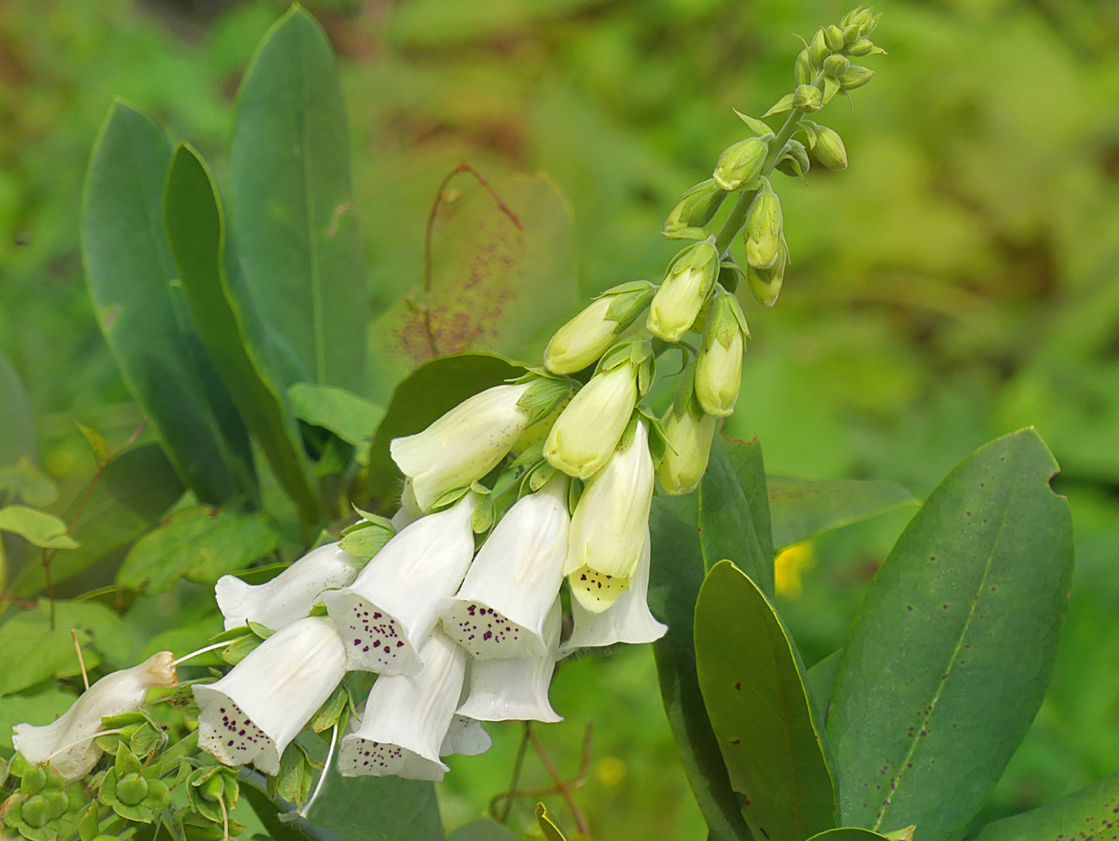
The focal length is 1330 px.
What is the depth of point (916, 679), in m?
0.345
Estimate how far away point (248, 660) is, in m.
0.286
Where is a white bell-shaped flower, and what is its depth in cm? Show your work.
Pixel: (514, 579)
Edge pixels: (478, 656), (563, 474)
Span in the image = √((563 − 478)² + (656 − 474)²) = 201 px
True span ≈ 4.4 cm
Distance = focal length × true span ÷ span in the image = 1330 × 4.4 ÷ 201 = 29.1 cm
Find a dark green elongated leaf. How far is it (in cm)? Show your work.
Pixel: (156, 307)
Edge pixels: (109, 110), (212, 499)
Span in the image = √((212 − 109)² + (499 − 110)²) = 402 px
True span ≈ 12.5 cm
Distance = focal length × true span ÷ span in the image = 1330 × 12.5 ÷ 402 = 41.4 cm
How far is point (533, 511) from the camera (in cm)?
29.5
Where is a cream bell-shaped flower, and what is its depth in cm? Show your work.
Pixel: (403, 589)
Edge pixels: (350, 668), (475, 494)
Span in the image = √((475 − 350)² + (668 − 494)²) = 214 px
True span ≈ 4.7 cm
Distance = focal length × true span ÷ span in the image = 1330 × 4.7 ÷ 214 = 29.2 cm
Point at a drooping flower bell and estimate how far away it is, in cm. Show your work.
Pixel: (611, 523)
Edge pixels: (586, 608), (642, 420)
Span in the image = √((642 − 586)² + (608 − 420)²) = 196 px
True span ≈ 4.3 cm
Distance = focal length × true span ÷ span in the image = 1330 × 4.3 ÷ 196 = 29.2 cm
